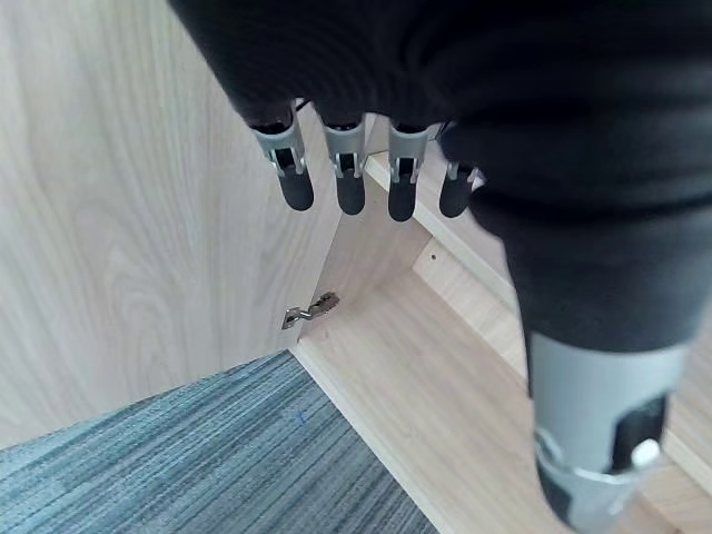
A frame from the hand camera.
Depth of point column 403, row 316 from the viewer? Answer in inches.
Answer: Approximately 26.3 inches
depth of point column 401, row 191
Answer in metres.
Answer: Approximately 0.175 metres
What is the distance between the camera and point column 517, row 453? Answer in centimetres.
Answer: Approximately 55.7 centimetres
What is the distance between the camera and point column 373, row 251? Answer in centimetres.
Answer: Approximately 51.8 centimetres
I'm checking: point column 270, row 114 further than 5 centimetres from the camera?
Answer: Yes
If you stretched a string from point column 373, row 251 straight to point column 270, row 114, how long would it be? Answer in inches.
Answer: Approximately 16.5 inches
